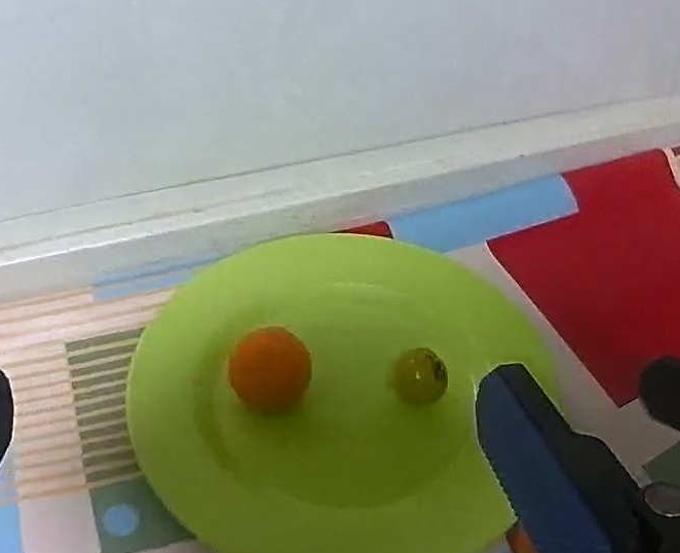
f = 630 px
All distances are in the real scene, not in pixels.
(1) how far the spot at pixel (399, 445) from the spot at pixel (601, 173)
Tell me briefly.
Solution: That's roughly 11.7 inches.
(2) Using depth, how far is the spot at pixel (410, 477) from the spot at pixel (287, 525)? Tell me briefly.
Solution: They're about 2.6 inches apart.
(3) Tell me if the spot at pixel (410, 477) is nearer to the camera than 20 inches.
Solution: yep
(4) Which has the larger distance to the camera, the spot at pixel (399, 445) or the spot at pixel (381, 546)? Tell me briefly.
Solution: The spot at pixel (399, 445) is deeper.
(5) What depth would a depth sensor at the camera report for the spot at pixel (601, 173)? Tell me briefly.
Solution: 18.8 inches, roughly.
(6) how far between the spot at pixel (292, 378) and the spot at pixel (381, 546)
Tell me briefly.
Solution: I'd say 3.6 inches.
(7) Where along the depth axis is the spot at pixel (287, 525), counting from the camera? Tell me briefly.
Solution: It's about 10.3 inches away.
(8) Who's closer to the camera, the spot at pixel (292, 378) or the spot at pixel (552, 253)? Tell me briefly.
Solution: The spot at pixel (292, 378), it seems.
